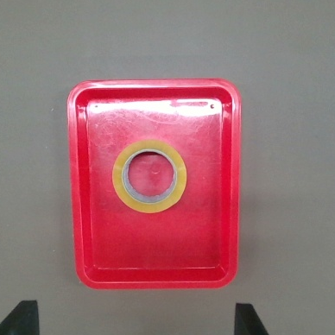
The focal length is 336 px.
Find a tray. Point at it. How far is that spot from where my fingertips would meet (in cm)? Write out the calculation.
Where the fingertips would meet: pixel (139, 311), depth ~ 16.4 cm
Tray: pixel (150, 248), depth ~ 56.9 cm
Forward = object depth - fingertip depth = 56.9 - 16.4 = 40.5 cm
Right of the fingertips ~ -0.8 cm
Down from the fingertips ~ 4.0 cm
Straight-line distance = sqrt(forward**2 + right**2 + down**2) = sqrt(40.5**2 + (-0.8)**2 + 4.0**2) = 40.7 cm
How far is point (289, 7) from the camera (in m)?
0.511
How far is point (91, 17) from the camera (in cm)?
51.6
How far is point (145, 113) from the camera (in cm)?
53.6
